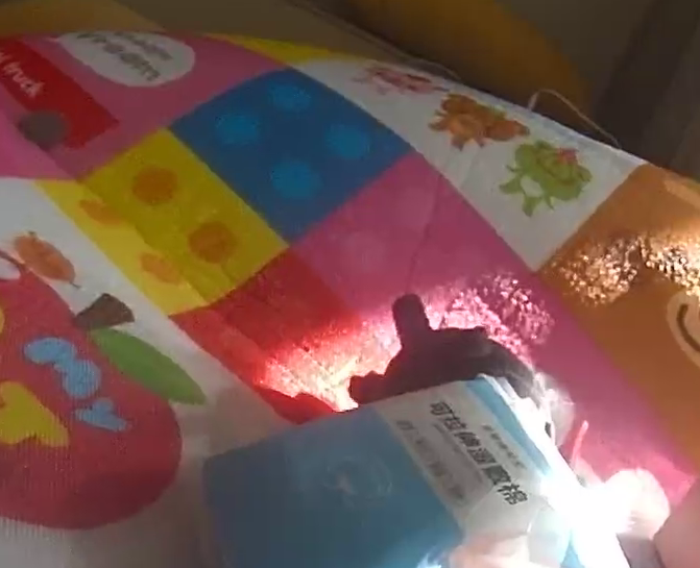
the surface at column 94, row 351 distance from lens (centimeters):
26.0
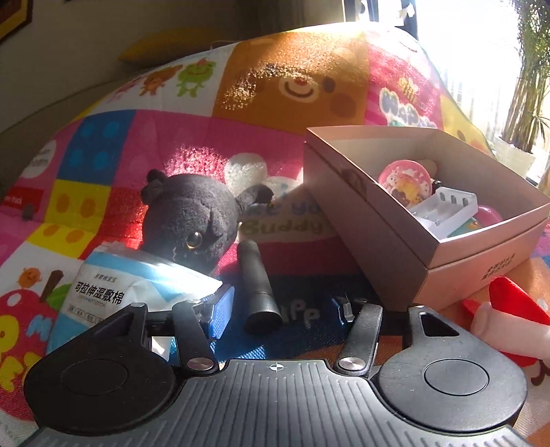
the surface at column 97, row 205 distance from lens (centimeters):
23.6
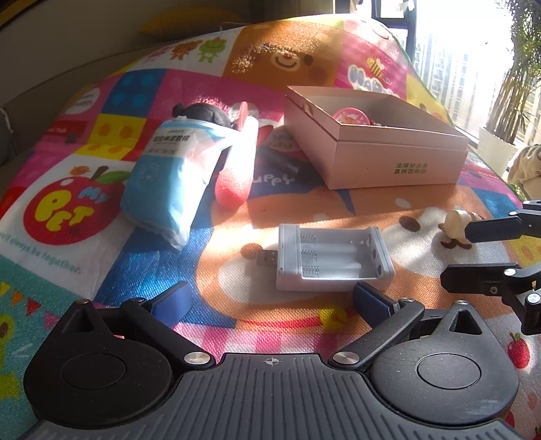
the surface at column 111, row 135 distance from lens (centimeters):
32.4
